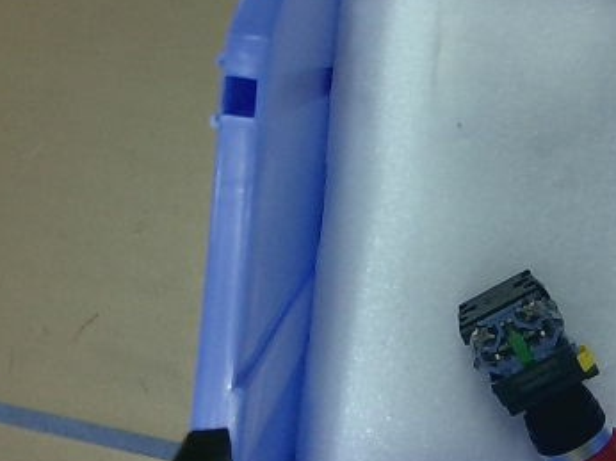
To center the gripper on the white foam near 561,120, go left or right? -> Right.
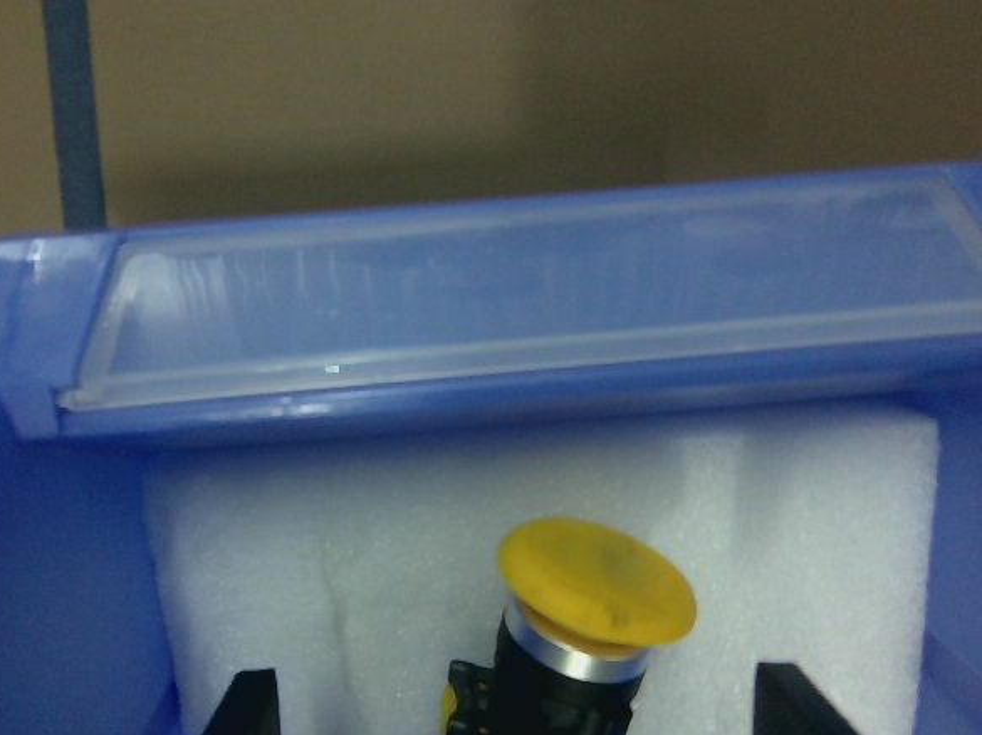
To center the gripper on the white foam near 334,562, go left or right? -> Left.
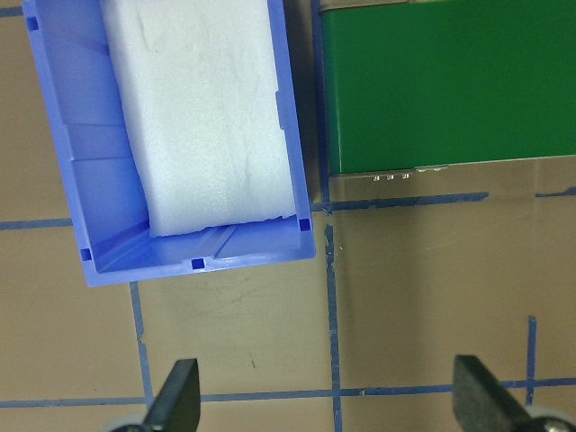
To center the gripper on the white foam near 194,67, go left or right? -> Left.
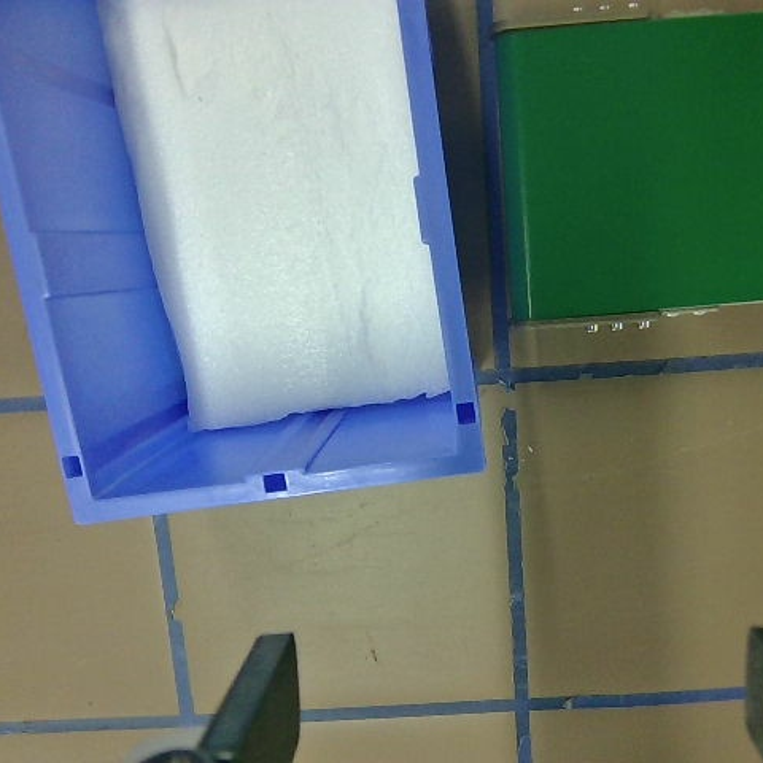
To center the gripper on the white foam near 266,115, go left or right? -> Left.
